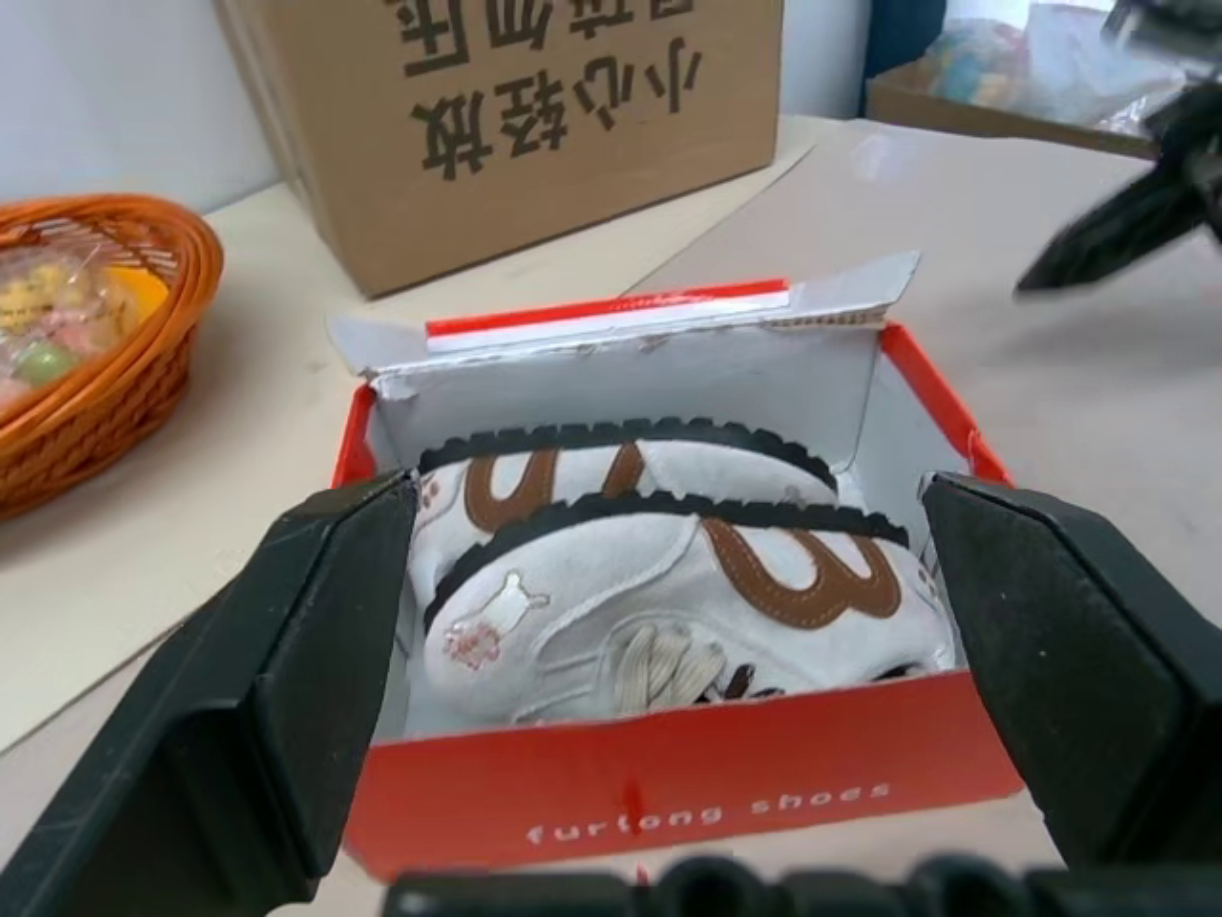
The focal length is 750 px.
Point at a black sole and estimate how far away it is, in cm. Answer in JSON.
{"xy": [558, 516], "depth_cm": 21.0}
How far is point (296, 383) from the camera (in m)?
0.41
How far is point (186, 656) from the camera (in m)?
0.06
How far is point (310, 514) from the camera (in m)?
0.08
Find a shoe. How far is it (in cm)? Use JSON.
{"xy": [600, 610], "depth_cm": 19.3}
